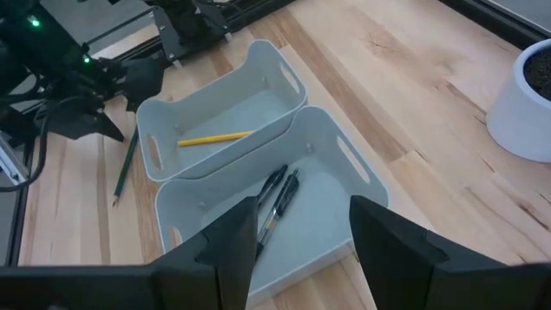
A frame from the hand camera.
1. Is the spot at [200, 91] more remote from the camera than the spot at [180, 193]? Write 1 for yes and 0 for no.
1
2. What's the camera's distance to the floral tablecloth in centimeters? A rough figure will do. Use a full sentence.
I'd need a view that shows the floral tablecloth, and this one doesn't.
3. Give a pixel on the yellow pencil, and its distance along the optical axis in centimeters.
[215, 138], 40 centimetres
